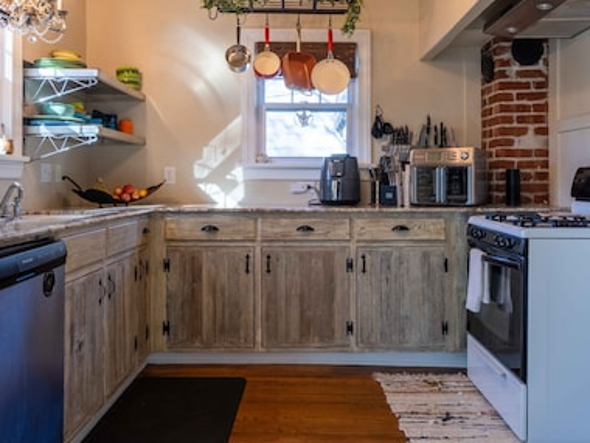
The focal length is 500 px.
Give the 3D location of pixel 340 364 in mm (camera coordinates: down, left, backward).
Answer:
(839, -276, -3041)

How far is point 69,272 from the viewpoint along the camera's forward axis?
6.41 ft

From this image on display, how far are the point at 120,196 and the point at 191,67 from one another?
3.38 ft

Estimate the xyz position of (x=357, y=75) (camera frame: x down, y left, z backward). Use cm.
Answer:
(-104, -45, -345)

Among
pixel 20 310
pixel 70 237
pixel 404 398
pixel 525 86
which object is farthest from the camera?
pixel 525 86

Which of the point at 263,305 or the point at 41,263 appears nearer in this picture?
the point at 41,263

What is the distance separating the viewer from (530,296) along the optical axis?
6.81 ft

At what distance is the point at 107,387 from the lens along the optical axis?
2.38 m

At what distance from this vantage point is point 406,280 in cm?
293

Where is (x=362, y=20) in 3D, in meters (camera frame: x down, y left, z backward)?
(-1.43, -0.48, -3.42)

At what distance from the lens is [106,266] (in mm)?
2326

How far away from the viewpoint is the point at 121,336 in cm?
253

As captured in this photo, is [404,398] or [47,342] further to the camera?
[404,398]

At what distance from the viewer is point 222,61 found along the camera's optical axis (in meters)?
3.46

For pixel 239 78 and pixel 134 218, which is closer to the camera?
pixel 134 218

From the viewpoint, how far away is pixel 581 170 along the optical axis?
8.77 ft

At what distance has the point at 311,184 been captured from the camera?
137 inches

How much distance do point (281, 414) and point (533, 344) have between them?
3.85 feet

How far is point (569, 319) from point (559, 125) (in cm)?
147

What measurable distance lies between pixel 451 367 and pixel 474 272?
0.78 meters

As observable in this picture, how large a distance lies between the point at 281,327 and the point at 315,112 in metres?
1.51

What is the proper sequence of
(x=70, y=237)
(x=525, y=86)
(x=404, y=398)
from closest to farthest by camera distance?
(x=70, y=237), (x=404, y=398), (x=525, y=86)

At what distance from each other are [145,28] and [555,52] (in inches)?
108
